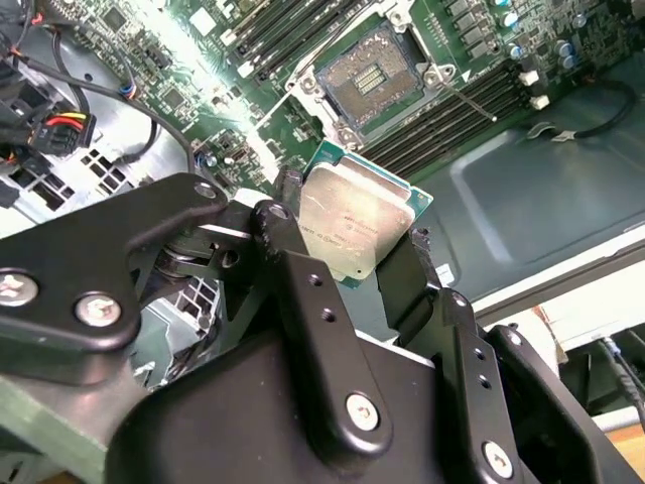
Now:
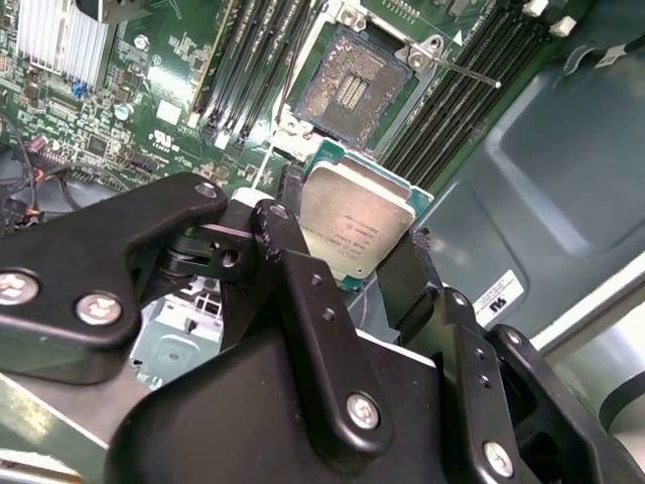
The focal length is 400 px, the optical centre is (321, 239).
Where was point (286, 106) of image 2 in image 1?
[312, 66]
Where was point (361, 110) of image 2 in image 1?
[370, 98]
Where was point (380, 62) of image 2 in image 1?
[403, 65]
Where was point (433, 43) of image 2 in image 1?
[447, 71]
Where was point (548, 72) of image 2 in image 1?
[515, 131]
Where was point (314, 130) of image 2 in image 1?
[326, 97]
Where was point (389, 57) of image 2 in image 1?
[411, 65]
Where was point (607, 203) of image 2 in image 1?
[532, 234]
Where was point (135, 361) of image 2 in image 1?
hidden
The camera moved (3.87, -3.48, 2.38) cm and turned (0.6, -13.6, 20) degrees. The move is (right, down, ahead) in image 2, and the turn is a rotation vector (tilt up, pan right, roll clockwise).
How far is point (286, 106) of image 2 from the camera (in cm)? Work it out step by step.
In image 1: (312, 66)
Lens distortion: small
Corrected for the turn = (312, 66) rotated by (-0.6, 13.6, -20) degrees = (347, 67)
Shift in x = 347 - 286 = 61 px
Pixels from centre = 347 - 321 = 26 px
Depth = (focal length * move right - pixels from centre * move ahead) / shift = (400 * 3.87 - 26 * 2.38) / 61 = (1548 - 61.88) / 61 = 1486.12 / 61 = 24.4 cm
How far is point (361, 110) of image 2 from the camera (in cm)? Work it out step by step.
In image 1: (370, 98)
Lens distortion: small
Corrected for the turn = (370, 98) rotated by (-0.6, 13.6, -20) degrees = (415, 71)
Shift in x = 415 - 361 = 54 px
Pixels from centre = 415 - 321 = 94 px
Depth = (focal length * move right - pixels from centre * move ahead) / shift = (400 * 3.87 - 94 * 2.38) / 54 = (1548 - 223.72) / 54 = 1324.28 / 54 = 24.5 cm
